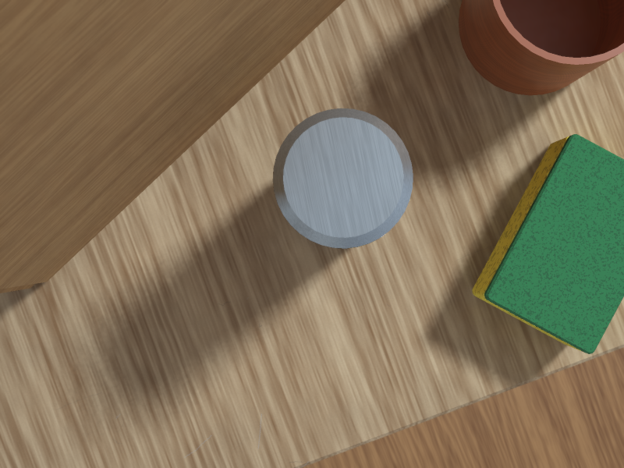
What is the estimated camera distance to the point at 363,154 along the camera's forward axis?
0.322 meters

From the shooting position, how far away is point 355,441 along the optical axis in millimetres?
454

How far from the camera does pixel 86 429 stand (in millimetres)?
454

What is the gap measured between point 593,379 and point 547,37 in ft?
2.636

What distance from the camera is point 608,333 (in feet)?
1.492

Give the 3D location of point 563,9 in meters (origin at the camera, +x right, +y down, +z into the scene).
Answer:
(0.132, -0.118, 0.452)

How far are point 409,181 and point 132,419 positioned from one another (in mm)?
219

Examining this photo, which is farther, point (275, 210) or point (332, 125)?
point (275, 210)

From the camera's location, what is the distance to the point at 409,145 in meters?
0.456

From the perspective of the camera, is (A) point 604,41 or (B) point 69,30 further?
(A) point 604,41

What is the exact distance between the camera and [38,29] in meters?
0.203

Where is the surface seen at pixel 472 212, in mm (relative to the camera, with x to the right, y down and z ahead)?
(85, -11, 455)

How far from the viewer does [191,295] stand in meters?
0.455

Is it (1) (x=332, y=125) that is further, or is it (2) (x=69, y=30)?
(1) (x=332, y=125)

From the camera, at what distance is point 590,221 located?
416mm

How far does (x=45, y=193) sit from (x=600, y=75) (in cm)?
29.4

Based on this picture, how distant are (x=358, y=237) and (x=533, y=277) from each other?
0.131 metres
